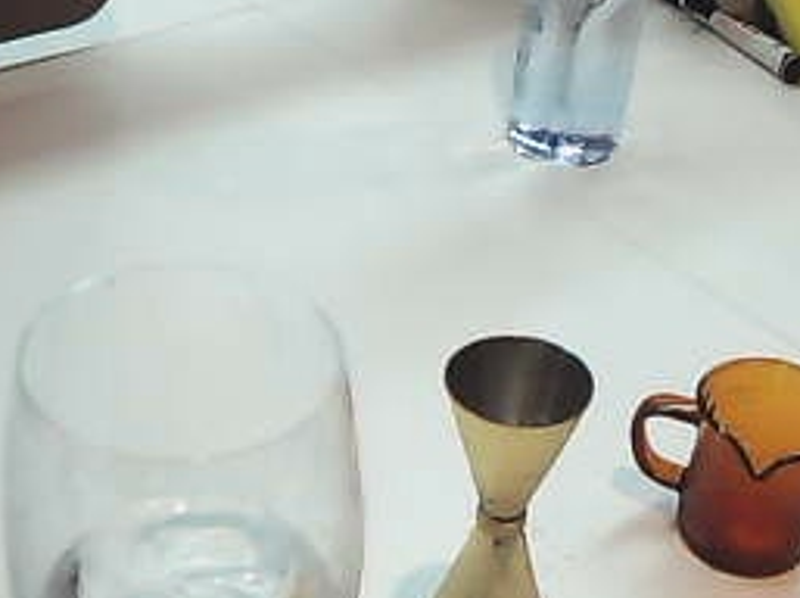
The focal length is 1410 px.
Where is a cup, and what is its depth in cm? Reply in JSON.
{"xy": [776, 422], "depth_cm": 52.2}
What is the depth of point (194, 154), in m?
0.738
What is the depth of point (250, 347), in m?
0.302
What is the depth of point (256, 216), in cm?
69.6
